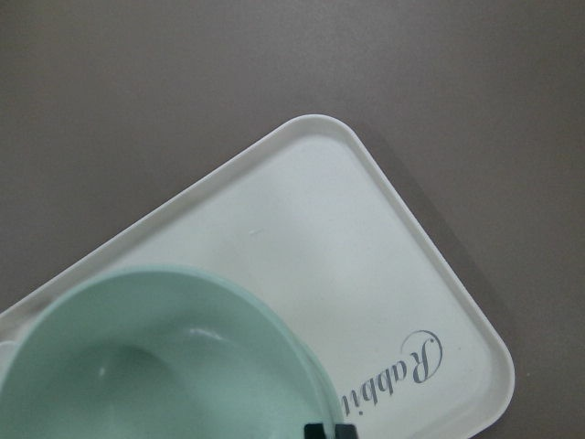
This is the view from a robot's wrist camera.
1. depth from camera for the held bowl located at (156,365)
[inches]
~9in
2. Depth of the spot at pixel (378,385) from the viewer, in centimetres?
~26cm
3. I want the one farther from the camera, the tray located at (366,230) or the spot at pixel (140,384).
the tray located at (366,230)
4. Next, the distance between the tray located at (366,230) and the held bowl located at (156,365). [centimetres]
~15cm
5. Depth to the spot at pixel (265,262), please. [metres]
~0.28m
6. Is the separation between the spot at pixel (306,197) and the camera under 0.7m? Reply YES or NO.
YES
